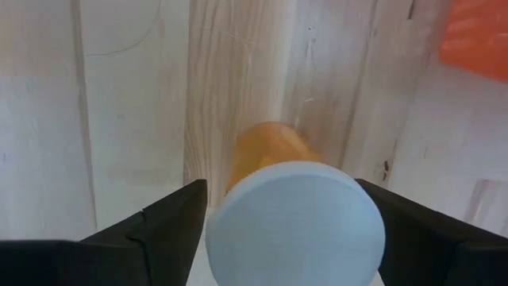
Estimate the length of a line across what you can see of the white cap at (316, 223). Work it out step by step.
Actual size ≈ 4.3 cm
Opposite edges: (207, 223), (382, 223)
Size in pixels = 382 - 207 = 175 px
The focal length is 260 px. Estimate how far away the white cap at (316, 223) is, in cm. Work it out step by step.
Distance = focal length · actual size / size in pixels = 260 · 4.3 / 175 = 6.4 cm
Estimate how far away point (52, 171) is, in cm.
12.2
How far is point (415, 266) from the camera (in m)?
0.068
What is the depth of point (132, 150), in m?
0.121
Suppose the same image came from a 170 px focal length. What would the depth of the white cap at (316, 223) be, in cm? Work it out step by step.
Distance = focal length · actual size / size in pixels = 170 · 4.3 / 175 = 4.2 cm
